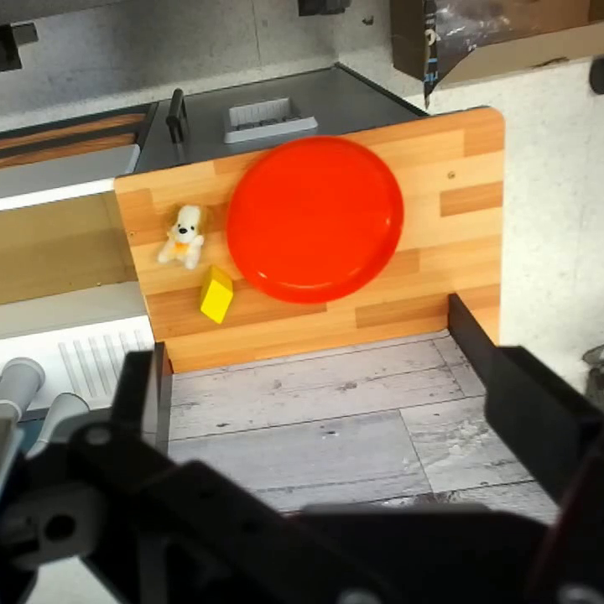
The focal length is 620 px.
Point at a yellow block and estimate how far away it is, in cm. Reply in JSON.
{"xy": [215, 299], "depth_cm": 63.8}
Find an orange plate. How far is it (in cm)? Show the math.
Location: (315, 208)
Edge pixels: (227, 220), (402, 220)
Span in the image = 402 - 227 = 175 px
Real span ≈ 17.7 cm
Distance from the camera = focal length · real span / span in the image = 620 · 17.7 / 175 = 62.7 cm
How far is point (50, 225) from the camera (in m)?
0.753
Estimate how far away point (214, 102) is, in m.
0.937
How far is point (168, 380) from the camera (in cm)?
70.3
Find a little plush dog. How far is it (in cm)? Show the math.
Location: (184, 242)
Edge pixels: (178, 259), (191, 205)
Span in the image = √((191 - 178)² + (259 - 205)²) = 56 px
Real span ≈ 5.7 cm
Distance from the camera = focal length · real span / span in the image = 620 · 5.7 / 56 = 63.1 cm
